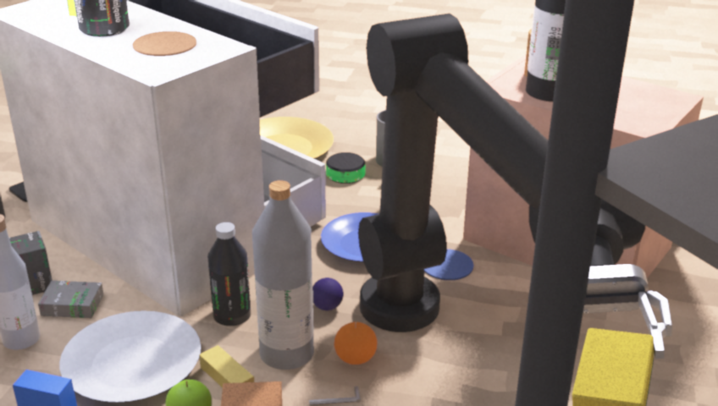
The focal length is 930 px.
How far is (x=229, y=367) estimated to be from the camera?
56.43 inches

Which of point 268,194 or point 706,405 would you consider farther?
point 268,194

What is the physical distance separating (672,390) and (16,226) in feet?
4.08

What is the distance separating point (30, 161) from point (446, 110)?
2.841ft

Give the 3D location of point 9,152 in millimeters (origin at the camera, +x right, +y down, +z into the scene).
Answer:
(-782, -113, 2085)

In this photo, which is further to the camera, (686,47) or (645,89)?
(686,47)

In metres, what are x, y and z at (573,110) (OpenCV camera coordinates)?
(0.065, -0.028, 0.283)

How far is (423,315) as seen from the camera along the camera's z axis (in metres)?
1.54

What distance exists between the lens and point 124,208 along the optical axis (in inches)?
61.60

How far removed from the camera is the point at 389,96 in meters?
1.36

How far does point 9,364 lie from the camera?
147.7 cm

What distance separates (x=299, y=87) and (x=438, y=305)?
1.481 feet

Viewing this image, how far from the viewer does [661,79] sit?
245.6 centimetres

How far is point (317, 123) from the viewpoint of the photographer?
85.24 inches

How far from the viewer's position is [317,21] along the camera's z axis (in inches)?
110.78

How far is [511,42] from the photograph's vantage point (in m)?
2.68

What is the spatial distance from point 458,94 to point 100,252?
0.77 meters

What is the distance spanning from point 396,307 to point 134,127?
51.6cm

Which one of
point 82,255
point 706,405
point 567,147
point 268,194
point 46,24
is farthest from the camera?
point 268,194

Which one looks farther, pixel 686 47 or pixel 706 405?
pixel 686 47

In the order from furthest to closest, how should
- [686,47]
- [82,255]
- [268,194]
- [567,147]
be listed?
[686,47]
[268,194]
[82,255]
[567,147]

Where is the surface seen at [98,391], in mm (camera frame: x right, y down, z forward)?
(-394, 285, 1408)

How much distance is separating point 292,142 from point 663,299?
1.19 metres
